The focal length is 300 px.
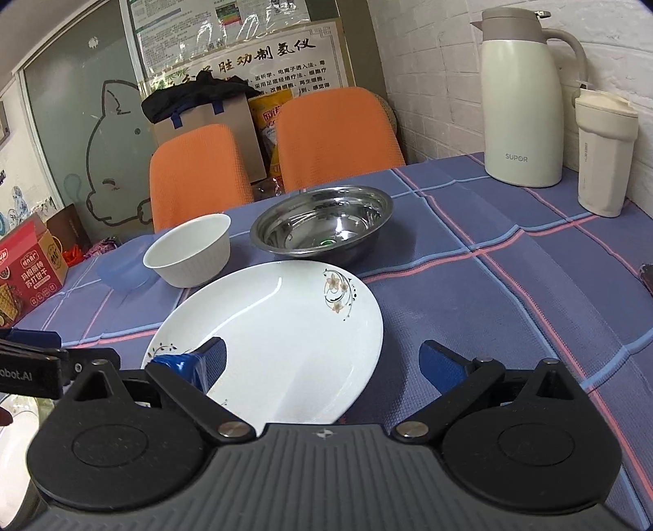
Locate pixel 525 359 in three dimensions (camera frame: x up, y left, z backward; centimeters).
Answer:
(-6.0, -12.7, -15.8)

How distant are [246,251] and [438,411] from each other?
322mm

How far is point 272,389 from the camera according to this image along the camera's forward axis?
187 mm

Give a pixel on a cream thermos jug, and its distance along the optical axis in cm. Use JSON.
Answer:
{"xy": [520, 102], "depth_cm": 29.1}

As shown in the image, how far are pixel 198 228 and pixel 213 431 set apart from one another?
0.349 metres

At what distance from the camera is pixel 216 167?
2.713 ft

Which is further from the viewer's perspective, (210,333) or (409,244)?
(409,244)

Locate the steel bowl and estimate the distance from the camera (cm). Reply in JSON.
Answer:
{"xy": [322, 227], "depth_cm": 32.4}

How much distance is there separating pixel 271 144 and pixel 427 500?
4.136ft

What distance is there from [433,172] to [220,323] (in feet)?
1.248

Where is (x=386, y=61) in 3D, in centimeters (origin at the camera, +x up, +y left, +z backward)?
(84.9, -24.7, -104.2)

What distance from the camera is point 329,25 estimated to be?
0.995m

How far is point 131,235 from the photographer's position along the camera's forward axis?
1459mm

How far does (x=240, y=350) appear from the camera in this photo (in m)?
0.222

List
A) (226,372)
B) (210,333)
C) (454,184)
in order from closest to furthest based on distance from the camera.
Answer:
(226,372)
(210,333)
(454,184)

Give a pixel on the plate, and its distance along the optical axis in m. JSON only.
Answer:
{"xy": [277, 339], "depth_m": 0.225}

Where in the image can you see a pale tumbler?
(603,150)

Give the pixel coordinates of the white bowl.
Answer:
[189,255]

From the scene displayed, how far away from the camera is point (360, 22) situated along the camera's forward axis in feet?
3.255

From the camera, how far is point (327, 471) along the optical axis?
0.044 m

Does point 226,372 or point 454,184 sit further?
point 454,184

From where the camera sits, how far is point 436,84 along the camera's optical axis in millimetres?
716
